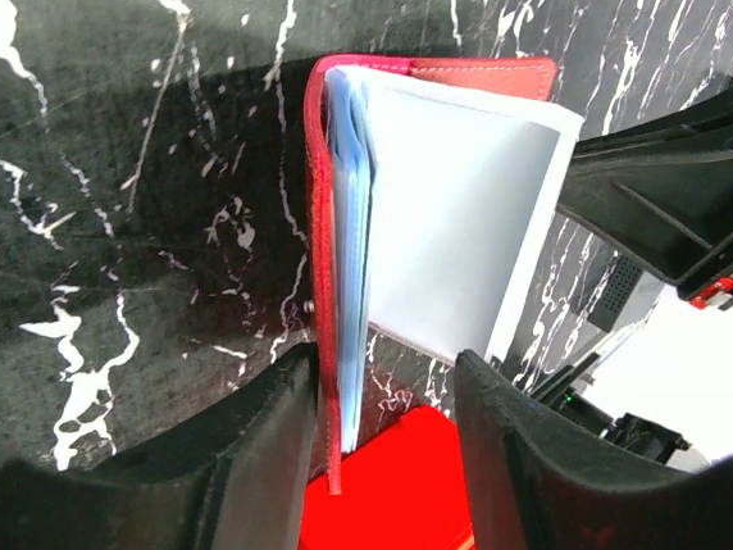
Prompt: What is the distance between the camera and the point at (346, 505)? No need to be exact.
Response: The depth is 27cm.

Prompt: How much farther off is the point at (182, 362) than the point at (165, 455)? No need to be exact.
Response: About 10cm.

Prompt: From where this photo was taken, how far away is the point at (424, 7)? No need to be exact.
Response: Approximately 18cm.

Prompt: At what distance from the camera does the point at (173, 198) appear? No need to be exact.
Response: The depth is 15cm.

